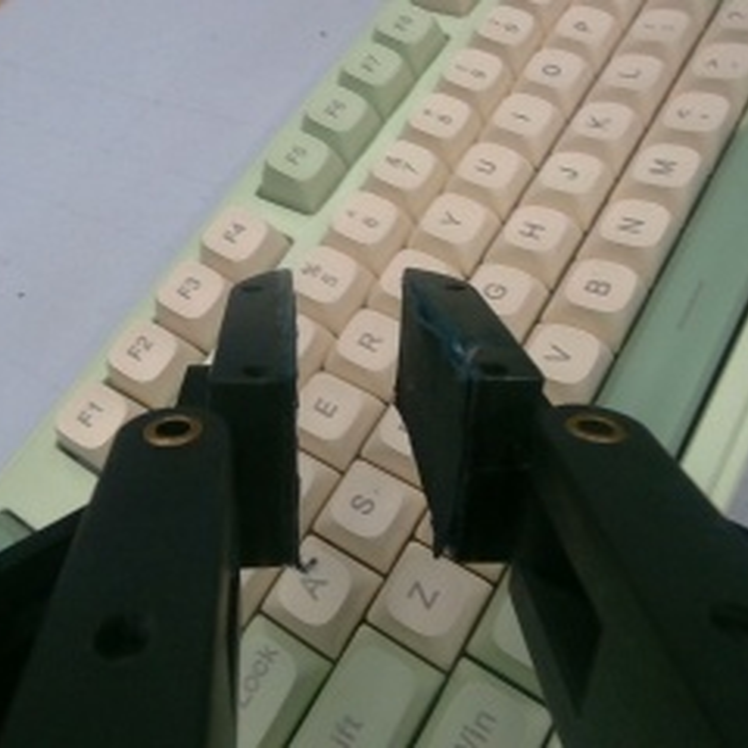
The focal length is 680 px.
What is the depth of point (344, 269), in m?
0.161
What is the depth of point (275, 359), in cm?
8.6
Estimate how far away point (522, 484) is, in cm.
8.5
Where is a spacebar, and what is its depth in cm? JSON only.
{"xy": [668, 366], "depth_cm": 13.5}
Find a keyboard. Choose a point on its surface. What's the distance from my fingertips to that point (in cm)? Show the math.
Where the fingertips would meet: at (342, 345), depth ~ 10.8 cm
Keyboard: at (599, 154), depth ~ 16.6 cm
Forward = object depth - fingertip depth = 16.6 - 10.8 = 5.8 cm
Right of the fingertips ~ 6.6 cm
Down from the fingertips ~ -5.0 cm
Straight-line distance = sqrt(forward**2 + right**2 + down**2) = sqrt(5.8**2 + 6.6**2 + (-5.0)**2) = 10.1 cm
